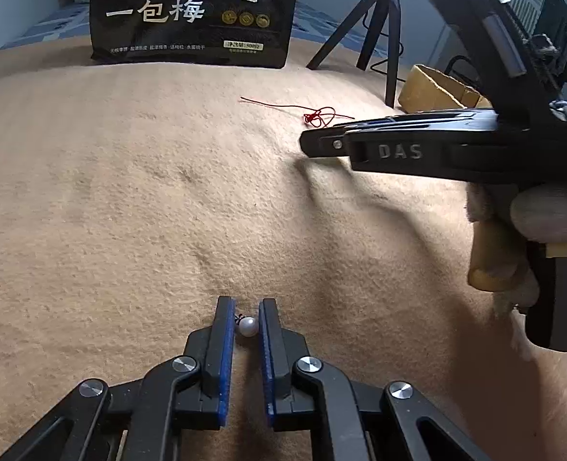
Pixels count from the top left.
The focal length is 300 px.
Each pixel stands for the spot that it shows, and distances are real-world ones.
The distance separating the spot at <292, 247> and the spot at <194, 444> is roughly 10.4 centimeters.
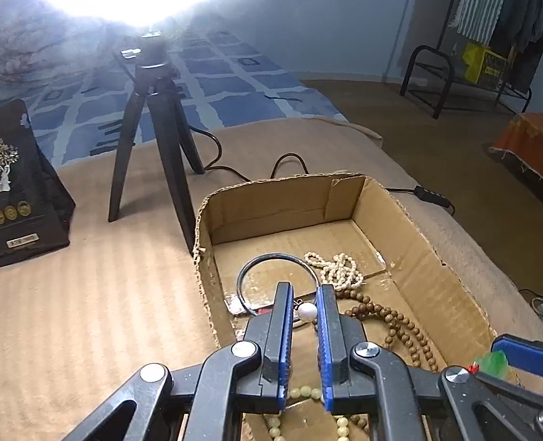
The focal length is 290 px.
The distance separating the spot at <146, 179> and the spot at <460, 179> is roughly 117.3 centimeters.
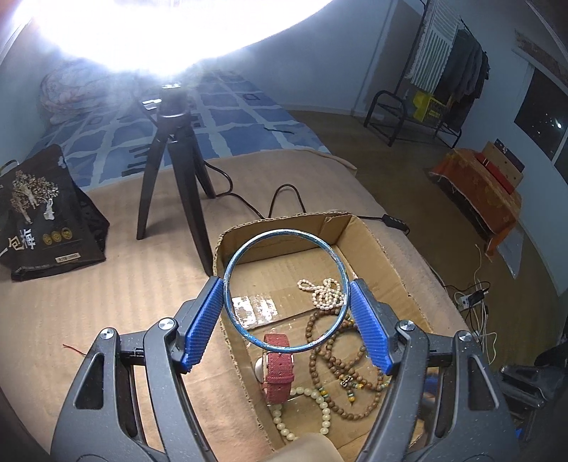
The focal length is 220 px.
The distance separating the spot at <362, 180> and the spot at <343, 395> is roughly 106.1 centimeters.
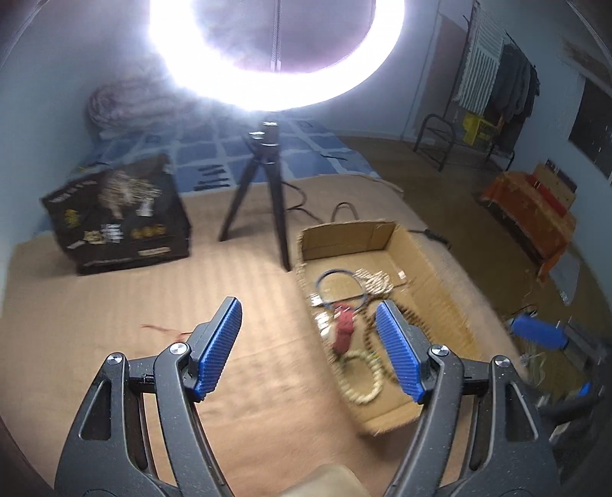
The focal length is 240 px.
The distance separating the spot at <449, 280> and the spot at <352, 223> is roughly 21.5 centimeters.
